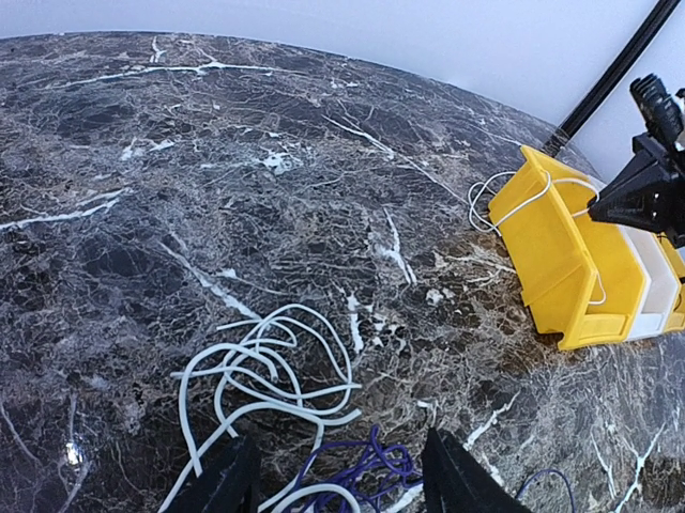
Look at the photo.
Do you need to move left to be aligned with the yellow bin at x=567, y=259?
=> no
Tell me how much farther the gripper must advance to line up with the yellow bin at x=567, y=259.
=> The remaining forward travel before the fingers are even with the yellow bin at x=567, y=259 is 162 mm.
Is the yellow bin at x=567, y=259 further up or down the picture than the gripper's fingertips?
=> In the picture, the yellow bin at x=567, y=259 appears further up.
